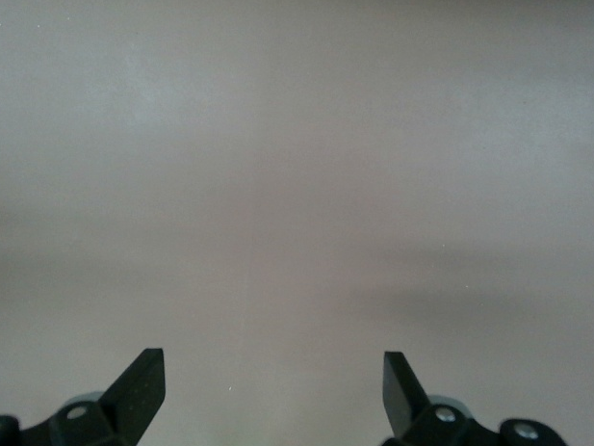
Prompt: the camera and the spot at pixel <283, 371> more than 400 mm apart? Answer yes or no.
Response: yes

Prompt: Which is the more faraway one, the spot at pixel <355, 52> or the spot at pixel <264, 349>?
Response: It would be the spot at pixel <264, 349>.

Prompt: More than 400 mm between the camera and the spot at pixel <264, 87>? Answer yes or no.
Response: yes

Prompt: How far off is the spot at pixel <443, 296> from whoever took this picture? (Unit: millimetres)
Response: 594 mm, roughly.

